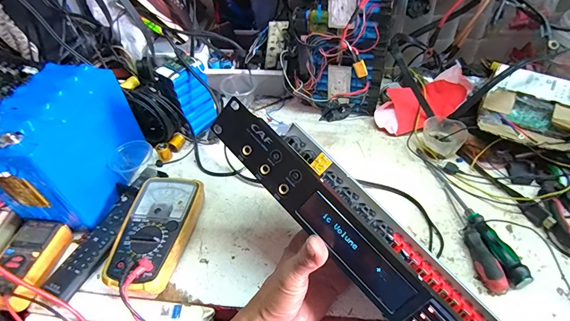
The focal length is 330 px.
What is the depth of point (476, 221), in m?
0.441
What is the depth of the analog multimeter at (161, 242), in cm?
45.1
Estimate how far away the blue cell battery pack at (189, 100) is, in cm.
58.9
